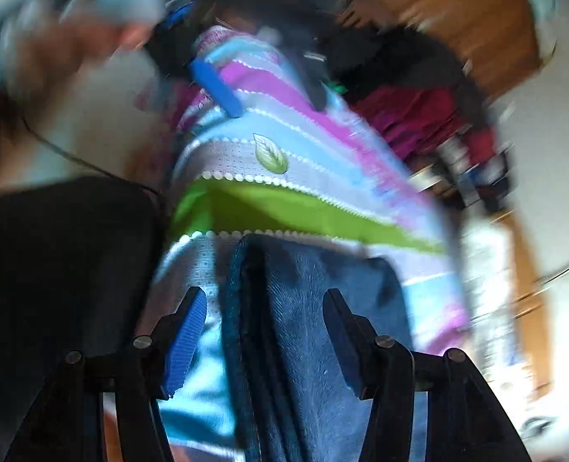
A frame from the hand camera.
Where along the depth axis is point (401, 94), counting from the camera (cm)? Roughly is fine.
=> about 91cm
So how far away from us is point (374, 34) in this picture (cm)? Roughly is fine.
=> about 95cm
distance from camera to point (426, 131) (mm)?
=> about 1071mm
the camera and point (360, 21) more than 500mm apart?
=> yes
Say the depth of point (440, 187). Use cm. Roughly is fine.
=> about 133cm
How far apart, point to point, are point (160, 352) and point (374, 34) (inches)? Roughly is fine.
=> about 57in
